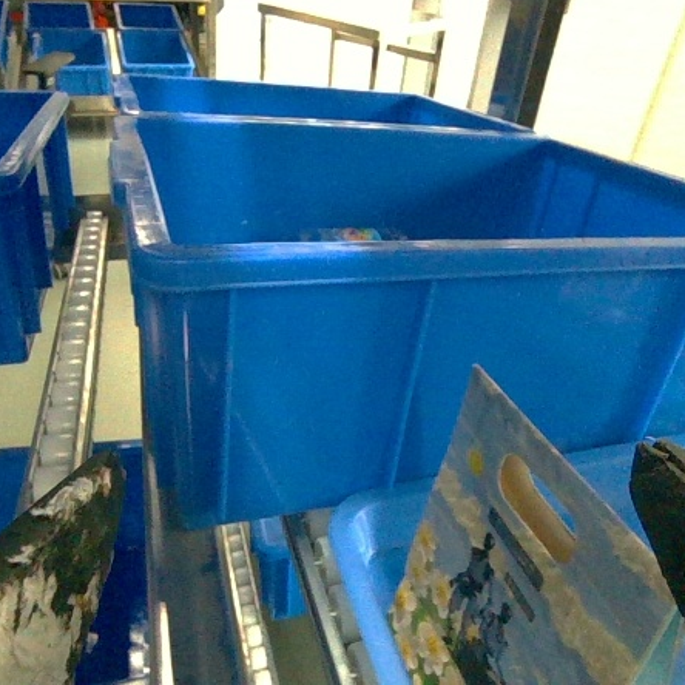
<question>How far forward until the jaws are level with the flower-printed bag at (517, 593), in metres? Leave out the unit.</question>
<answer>0.074</answer>
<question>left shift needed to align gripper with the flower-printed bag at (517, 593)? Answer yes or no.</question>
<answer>no</answer>
